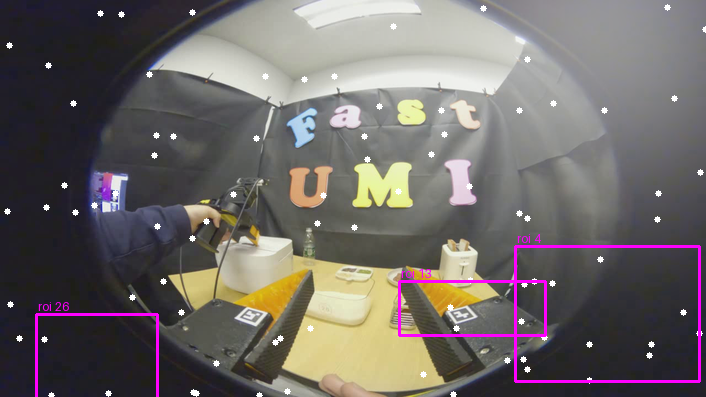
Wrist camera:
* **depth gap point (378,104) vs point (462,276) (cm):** 63.2
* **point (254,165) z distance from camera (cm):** 125.4
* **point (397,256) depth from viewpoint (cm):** 98.5
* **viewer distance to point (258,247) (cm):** 53.4
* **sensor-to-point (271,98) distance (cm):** 128.9
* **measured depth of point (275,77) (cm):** 164.1
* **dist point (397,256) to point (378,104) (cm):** 122.7
